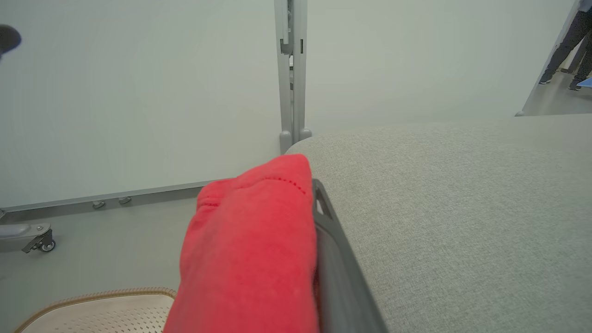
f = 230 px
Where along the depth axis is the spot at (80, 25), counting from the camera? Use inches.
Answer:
19.1 in
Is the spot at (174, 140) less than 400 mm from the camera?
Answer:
no
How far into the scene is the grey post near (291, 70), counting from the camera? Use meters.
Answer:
0.650 m
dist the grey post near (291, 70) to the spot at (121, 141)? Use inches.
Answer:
21.0 in
